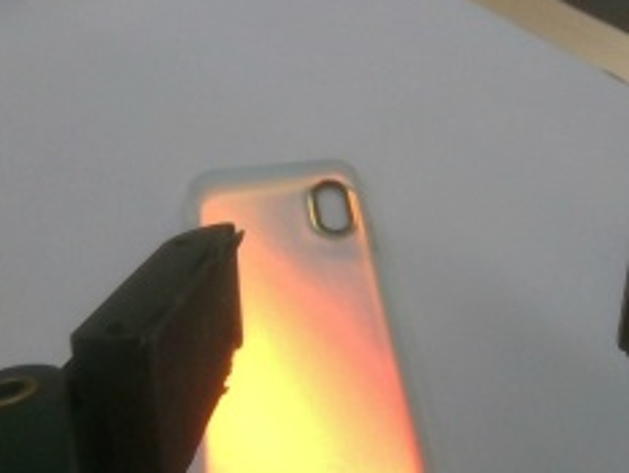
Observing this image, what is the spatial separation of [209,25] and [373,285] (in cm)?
19.4

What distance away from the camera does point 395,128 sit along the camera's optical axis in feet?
0.977

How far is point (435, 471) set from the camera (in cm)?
19.5

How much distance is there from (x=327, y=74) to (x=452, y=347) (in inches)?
6.70

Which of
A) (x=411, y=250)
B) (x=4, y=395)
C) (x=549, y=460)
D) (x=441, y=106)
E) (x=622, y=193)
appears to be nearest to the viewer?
(x=4, y=395)

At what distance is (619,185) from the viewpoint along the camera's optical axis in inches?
11.07

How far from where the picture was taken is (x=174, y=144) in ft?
0.925

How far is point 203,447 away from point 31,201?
0.131m

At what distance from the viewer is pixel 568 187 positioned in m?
0.279

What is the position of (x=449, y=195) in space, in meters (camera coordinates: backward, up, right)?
(-0.271, 0.019, 0.064)

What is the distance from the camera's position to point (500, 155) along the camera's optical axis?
0.949 feet

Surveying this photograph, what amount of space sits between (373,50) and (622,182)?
0.156 meters

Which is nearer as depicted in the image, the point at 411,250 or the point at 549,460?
the point at 549,460

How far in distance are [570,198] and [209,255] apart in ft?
0.764

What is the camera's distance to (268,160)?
0.279 meters

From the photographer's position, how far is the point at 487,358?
0.221 meters

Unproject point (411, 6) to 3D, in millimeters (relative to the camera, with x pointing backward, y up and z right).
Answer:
(-370, 148, 63)

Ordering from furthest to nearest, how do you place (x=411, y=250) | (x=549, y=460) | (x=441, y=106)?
(x=441, y=106) → (x=411, y=250) → (x=549, y=460)

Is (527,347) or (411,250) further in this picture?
(411,250)

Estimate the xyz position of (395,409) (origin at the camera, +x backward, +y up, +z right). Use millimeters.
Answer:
(-206, -61, 29)

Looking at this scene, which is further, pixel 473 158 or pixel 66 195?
pixel 473 158

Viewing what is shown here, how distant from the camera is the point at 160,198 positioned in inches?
10.31

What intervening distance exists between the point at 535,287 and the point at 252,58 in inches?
7.65
